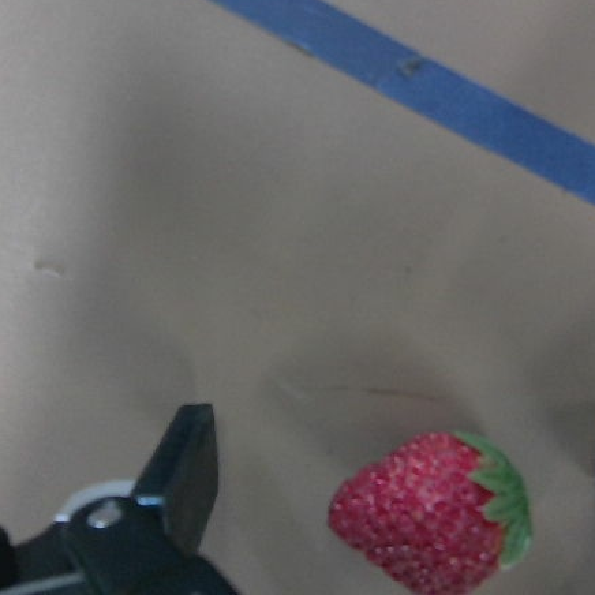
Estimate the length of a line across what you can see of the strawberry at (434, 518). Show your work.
True size ≈ 3.5 cm
Opposite edges: (369, 559), (514, 469)
Size in pixels = sqrt((514 - 369)^2 + (559 - 469)^2) = 171 px
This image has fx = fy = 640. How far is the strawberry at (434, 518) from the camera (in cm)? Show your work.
Distance from the camera = focal length * true size / size in pixels = 640 * 3.5 / 171 = 13.1 cm
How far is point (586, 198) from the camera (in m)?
0.124
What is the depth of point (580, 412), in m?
0.137
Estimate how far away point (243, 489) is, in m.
0.153
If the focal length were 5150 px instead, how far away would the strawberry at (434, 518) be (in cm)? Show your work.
Distance from the camera = focal length * true size / size in pixels = 5150 * 3.5 / 171 = 105.4 cm
